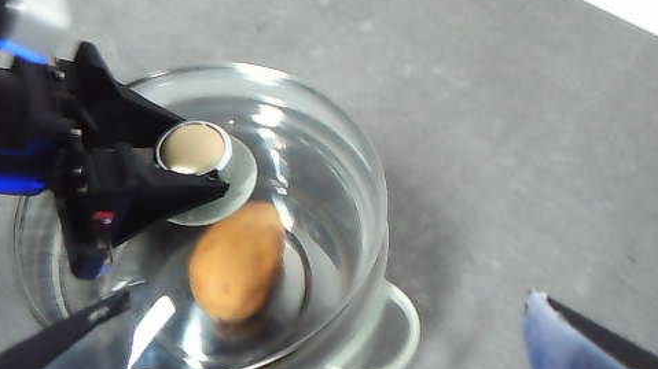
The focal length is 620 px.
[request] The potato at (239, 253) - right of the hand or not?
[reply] Nope
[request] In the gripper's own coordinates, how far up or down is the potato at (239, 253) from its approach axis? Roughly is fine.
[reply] 13 centimetres down.
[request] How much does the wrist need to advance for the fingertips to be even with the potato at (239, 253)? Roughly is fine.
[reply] About 28 centimetres.
